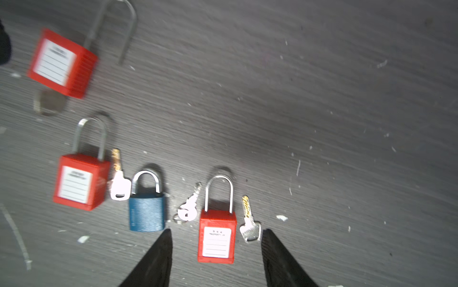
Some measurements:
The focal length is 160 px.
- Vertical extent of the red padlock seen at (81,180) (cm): 2.0
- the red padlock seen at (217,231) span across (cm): 3.7
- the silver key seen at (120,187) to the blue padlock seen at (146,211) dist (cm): 4.1
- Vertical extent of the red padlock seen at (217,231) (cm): 2.1
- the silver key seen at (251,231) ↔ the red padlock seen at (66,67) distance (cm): 24.4
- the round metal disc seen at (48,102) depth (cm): 17.1
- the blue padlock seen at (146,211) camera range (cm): 16.7
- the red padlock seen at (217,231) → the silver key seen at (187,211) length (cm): 4.0
